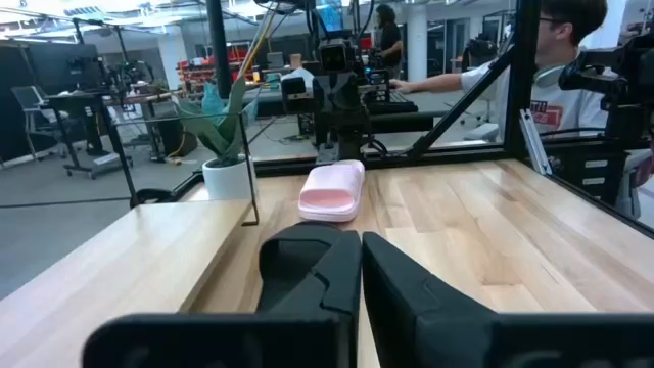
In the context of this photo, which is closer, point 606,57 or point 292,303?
point 292,303

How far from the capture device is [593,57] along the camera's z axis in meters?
0.698

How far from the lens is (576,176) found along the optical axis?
0.771 metres

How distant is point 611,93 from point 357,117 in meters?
0.542

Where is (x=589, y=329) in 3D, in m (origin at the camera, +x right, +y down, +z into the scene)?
(0.027, 0.015, 0.035)

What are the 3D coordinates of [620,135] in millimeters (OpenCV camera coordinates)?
(638, -113, 719)

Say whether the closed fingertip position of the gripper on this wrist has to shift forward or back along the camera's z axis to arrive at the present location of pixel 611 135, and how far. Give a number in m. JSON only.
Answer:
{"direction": "forward", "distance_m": 0.611}

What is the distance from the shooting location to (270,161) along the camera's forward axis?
83.6cm

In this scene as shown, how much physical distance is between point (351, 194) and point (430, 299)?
479 millimetres

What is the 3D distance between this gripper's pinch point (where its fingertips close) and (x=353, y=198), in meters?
0.435

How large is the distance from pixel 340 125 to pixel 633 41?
1.957 ft

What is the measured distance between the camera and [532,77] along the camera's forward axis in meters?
0.686

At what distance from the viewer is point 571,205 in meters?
0.524

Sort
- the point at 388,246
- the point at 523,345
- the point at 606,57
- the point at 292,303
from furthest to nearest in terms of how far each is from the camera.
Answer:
the point at 606,57 > the point at 388,246 > the point at 292,303 > the point at 523,345

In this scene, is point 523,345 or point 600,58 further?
point 600,58

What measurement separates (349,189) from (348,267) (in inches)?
18.35

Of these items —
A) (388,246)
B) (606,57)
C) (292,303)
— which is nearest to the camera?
(292,303)

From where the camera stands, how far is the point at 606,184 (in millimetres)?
778

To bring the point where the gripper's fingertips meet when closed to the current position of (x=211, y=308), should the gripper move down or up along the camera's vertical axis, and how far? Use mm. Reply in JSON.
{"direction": "down", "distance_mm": 125}

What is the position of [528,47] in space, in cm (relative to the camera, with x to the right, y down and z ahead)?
(40.5, -28.4, 66.7)

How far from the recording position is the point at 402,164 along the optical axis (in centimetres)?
78.6

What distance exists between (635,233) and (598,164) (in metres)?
0.389

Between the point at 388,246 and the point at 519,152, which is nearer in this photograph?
the point at 388,246

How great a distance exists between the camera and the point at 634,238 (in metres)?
0.440

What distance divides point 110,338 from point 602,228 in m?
0.593

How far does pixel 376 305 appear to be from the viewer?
0.272 feet

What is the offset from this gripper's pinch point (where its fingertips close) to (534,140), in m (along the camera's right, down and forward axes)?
(0.425, -0.118, 0.588)
